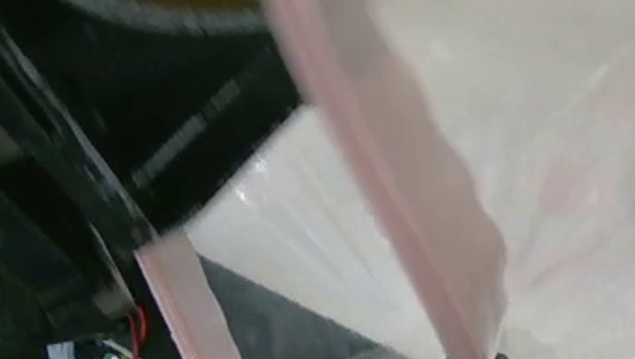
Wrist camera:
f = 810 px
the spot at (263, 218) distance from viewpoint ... 533 millimeters
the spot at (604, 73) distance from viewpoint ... 380 millimeters
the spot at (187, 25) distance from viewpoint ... 181 millimeters
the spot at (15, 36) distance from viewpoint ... 155 millimeters
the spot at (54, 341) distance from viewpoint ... 618 millimeters
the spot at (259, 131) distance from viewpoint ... 215 millimeters
